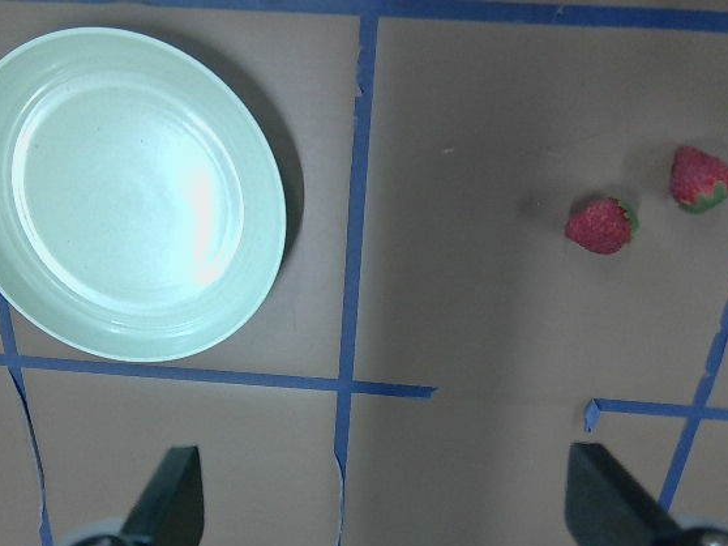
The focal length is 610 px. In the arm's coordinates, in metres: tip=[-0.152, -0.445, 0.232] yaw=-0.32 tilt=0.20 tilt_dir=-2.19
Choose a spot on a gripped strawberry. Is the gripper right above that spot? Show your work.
Gripped strawberry: pixel (606, 225)
Spot straight below the gripper: (387, 228)
Error right in the image ≈ 0.120 m
Error up in the image ≈ 0.008 m
Image right, in the arm's axes = (cos(yaw), sin(yaw)) = (cos(-0.32), sin(-0.32)) = (0.949, -0.315)
Image up, in the arm's axes = (-sin(yaw), cos(yaw)) = (0.315, 0.949)
Move = error right * image right + error up * image up = 0.120 * (0.949, -0.315) + 0.008 * (0.315, 0.949) = (0.116, -0.030) m
Target = tip + move = (-0.152, -0.445) + (0.116, -0.030) = (-0.036, -0.475) m
Distance to move = sqrt(0.116^2 + (-0.030)^2) = 0.120 m
Lined up (within 0.02 m)? 0.120 >= 0.02, so no
